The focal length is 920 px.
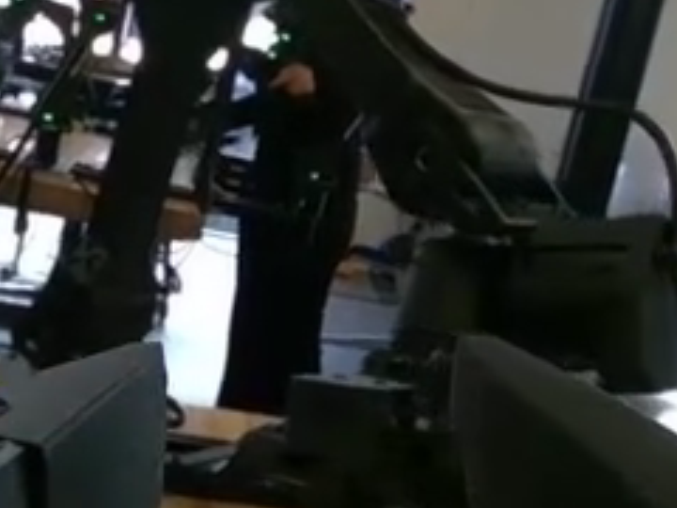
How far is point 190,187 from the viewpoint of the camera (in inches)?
84.76

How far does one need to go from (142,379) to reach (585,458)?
43 millimetres

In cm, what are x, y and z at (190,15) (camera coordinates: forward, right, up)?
(59.4, -9.9, 15.8)

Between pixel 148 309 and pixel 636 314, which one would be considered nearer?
pixel 636 314

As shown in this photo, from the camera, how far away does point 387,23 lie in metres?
0.499

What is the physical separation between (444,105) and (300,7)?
122mm

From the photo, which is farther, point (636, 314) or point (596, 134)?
point (596, 134)

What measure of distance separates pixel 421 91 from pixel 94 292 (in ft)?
1.021

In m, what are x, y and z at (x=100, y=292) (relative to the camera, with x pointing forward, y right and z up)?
(0.651, -0.174, -0.028)

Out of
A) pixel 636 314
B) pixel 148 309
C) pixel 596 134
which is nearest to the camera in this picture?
pixel 636 314

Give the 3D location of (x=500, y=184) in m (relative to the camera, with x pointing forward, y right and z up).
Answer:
(0.445, 0.075, 0.033)

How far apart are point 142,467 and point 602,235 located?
0.351 meters

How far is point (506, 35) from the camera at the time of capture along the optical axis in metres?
4.355

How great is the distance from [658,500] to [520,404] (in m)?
0.020

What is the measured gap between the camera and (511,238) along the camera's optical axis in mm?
427

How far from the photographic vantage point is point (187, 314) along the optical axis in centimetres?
360.1

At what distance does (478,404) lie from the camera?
98mm

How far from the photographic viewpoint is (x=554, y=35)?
4379mm

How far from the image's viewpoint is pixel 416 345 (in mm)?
444

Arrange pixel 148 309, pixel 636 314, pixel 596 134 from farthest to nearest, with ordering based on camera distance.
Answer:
pixel 596 134 > pixel 148 309 > pixel 636 314

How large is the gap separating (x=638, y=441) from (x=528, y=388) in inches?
0.51

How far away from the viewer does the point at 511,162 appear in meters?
0.453
